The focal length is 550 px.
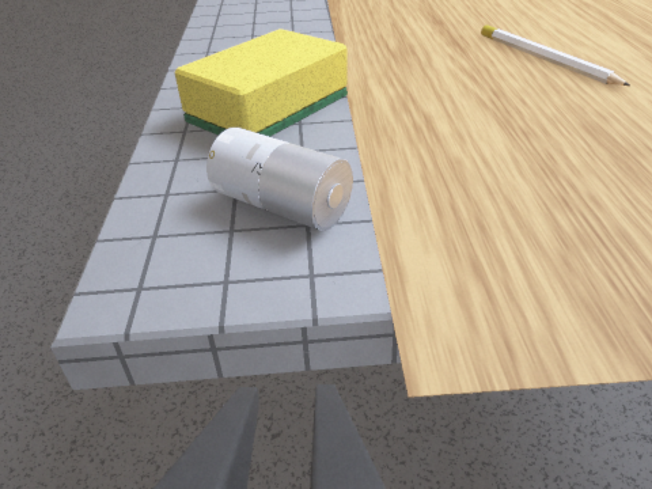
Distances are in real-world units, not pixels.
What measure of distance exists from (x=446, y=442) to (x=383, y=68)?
0.88 meters

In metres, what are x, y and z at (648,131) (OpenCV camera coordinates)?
(0.183, -0.064, 0.308)

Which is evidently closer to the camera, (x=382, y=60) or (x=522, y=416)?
(x=382, y=60)

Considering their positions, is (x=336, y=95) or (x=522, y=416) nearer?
(x=336, y=95)

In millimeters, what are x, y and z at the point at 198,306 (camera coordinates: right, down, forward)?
(-49, 24, 213)

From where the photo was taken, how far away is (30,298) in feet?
4.77

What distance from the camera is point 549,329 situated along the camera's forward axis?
0.642 ft

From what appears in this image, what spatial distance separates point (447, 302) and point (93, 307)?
0.14 m

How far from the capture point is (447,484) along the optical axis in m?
1.01

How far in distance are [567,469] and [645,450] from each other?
0.544ft

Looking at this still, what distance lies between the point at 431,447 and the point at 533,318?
0.95 metres

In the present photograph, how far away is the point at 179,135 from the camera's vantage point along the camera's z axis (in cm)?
32.8

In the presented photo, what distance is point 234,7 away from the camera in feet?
1.78

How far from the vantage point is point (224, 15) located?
1.711 feet

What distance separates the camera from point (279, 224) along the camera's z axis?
25.3 centimetres

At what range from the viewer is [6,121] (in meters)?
2.33
